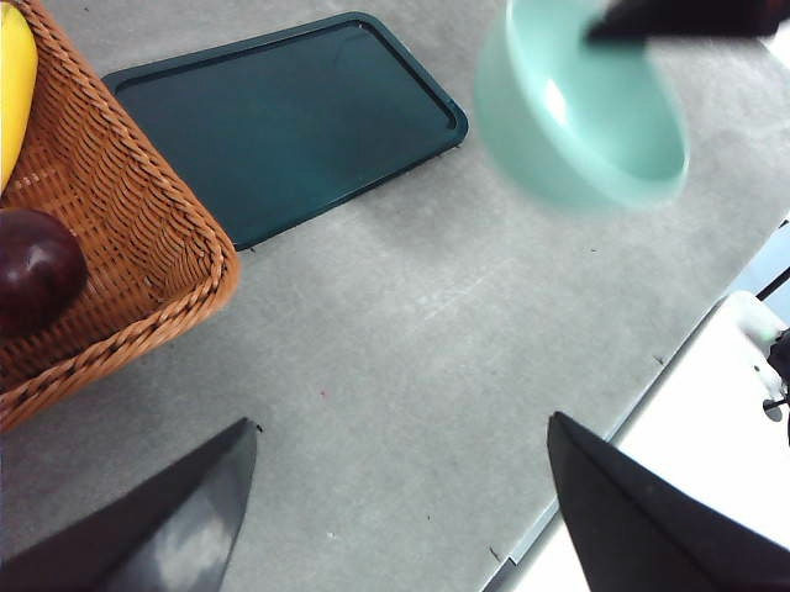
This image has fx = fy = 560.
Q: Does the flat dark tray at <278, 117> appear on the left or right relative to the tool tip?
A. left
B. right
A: A. left
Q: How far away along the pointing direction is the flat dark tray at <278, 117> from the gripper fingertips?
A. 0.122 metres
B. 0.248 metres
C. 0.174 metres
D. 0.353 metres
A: D. 0.353 metres
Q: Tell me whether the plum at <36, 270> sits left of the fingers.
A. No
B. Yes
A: B. Yes
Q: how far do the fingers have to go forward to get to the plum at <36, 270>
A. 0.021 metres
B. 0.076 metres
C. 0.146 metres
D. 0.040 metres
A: C. 0.146 metres
